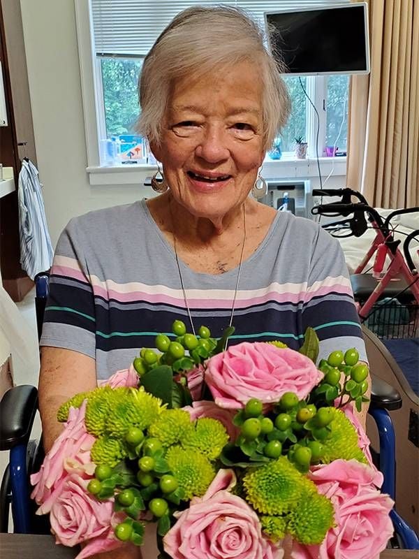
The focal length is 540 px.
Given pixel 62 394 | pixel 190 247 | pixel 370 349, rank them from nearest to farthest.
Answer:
1. pixel 62 394
2. pixel 190 247
3. pixel 370 349

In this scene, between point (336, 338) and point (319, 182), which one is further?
point (319, 182)

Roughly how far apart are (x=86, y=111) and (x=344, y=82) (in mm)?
1899

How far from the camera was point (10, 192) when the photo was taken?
10.8ft

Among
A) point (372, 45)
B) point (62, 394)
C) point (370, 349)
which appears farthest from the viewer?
point (372, 45)

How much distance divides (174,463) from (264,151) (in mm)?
792

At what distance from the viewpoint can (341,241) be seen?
112 inches

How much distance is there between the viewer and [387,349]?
63.2 inches

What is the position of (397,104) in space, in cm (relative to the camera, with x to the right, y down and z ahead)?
(126, -118, 365)

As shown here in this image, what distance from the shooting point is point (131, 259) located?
1.09 meters

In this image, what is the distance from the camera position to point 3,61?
3.21m

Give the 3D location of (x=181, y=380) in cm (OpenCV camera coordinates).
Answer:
(-3, 9, 49)

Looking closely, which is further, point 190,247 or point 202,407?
point 190,247

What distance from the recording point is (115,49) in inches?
147

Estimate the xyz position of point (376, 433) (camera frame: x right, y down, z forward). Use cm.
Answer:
(43, 40, 140)

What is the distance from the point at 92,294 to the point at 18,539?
500 mm

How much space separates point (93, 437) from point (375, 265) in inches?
76.1

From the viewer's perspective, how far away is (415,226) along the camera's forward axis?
2.84 m

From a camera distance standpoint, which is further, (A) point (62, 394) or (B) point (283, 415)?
(A) point (62, 394)

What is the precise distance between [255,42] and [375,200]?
300cm

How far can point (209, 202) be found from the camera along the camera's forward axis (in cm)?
104

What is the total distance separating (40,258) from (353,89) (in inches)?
92.9

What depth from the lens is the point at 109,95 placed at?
3918 mm
